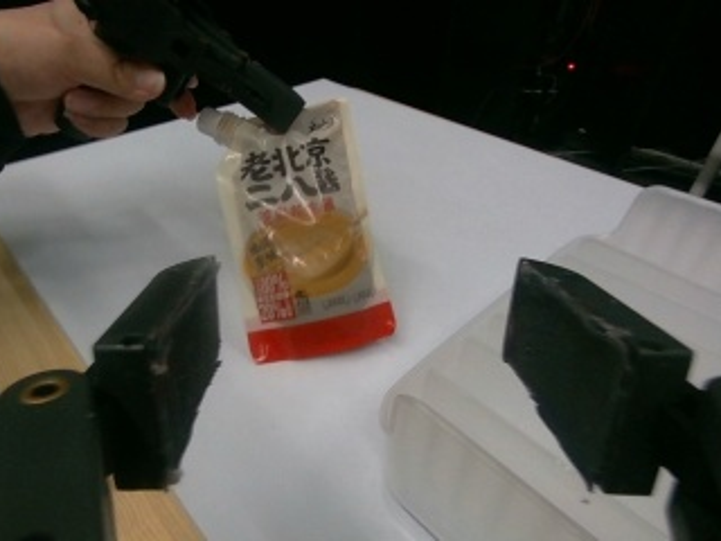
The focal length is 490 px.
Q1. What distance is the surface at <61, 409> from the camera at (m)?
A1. Roughly 0.061 m

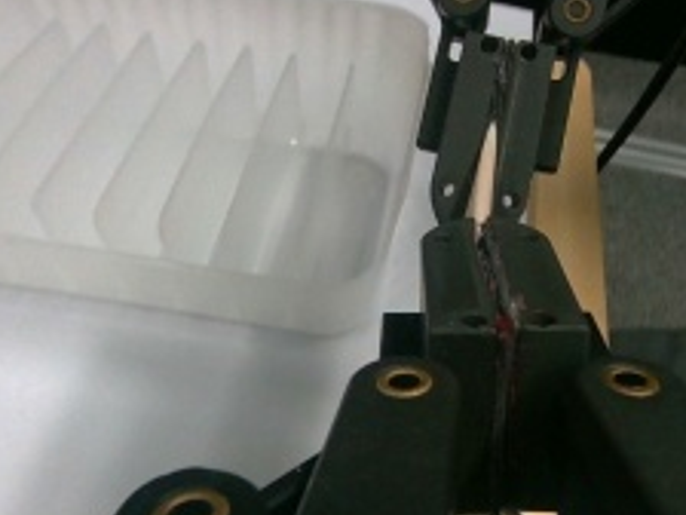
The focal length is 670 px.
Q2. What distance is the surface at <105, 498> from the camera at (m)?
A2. Roughly 0.263 m

